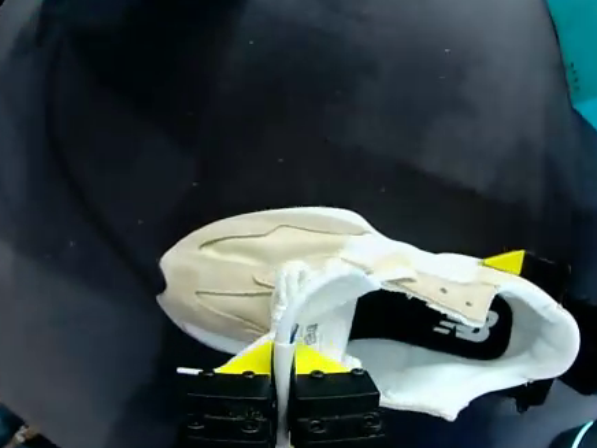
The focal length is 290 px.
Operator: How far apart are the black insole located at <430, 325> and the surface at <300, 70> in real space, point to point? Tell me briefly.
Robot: roughly 0.226 meters
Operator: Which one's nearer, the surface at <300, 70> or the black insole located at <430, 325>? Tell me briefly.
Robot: Looks like the black insole located at <430, 325>.
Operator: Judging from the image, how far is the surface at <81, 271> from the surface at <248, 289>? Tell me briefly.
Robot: Close to 0.194 meters.
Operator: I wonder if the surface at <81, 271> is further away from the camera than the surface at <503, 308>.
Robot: yes
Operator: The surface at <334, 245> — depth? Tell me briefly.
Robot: Maybe 0.145 meters.
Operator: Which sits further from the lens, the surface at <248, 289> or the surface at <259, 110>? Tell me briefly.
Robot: Farther: the surface at <259, 110>
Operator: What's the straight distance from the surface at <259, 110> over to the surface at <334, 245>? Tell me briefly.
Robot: Roughly 0.135 meters in a straight line.
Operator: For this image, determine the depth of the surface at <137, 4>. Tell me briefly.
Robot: 0.211 meters or so.
